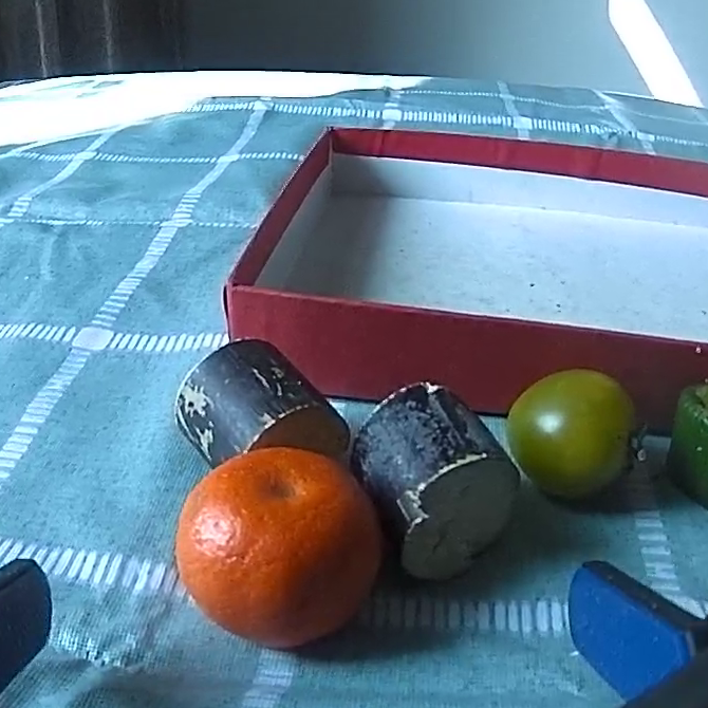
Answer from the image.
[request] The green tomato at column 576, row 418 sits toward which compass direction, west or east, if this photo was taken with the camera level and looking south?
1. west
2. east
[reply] 1
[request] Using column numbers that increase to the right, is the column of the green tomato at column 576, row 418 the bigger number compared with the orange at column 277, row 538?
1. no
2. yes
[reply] 2
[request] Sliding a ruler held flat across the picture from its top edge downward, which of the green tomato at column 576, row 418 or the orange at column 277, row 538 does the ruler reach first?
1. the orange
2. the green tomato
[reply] 2
